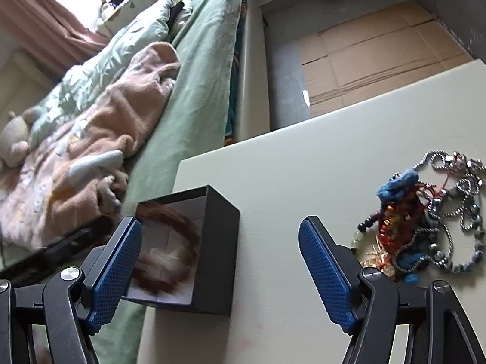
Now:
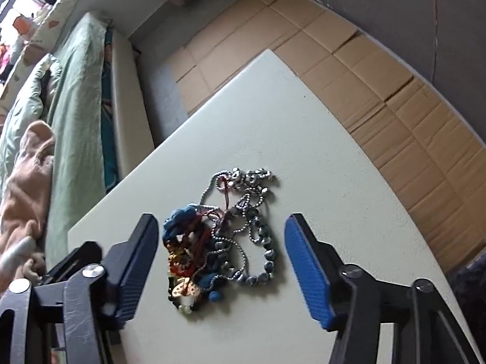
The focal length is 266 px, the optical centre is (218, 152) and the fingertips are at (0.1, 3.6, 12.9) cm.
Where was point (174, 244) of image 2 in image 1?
[394, 208]
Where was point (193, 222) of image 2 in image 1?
[412, 192]
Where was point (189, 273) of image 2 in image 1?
[394, 247]
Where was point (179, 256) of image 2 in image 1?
[391, 224]
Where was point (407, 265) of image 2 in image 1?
out of view
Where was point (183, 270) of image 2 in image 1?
[389, 242]
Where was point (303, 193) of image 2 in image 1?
out of view
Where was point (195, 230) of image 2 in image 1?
[412, 200]
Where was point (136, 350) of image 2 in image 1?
[250, 331]
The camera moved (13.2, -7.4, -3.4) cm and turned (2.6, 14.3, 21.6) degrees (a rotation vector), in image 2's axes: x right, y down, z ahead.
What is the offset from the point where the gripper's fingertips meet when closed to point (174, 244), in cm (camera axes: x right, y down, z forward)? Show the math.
In image 1: (394, 208)
Lens distortion: too large to triangulate
Depth ≈ 22.4 cm
Right of the camera ≈ -3.9 cm
Down from the camera ≈ 8.2 cm
From the fingertips = (right, down, depth) - fingertips = (-3.9, 8.2, 22.4) - (0.1, 3.6, 12.9) = (-4.0, 4.6, 9.5) cm
Between the fingers? no
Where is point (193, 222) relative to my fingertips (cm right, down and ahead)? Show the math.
In image 1: (412, 192)
Lens distortion: too large to triangulate
Depth ≈ 23.2 cm
Right of the camera ≈ -2.2 cm
Down from the camera ≈ 6.3 cm
From the fingertips = (right, down, depth) - fingertips = (-2.2, 6.3, 23.2) - (0.1, 3.6, 12.9) = (-2.3, 2.7, 10.3) cm
Between the fingers? no
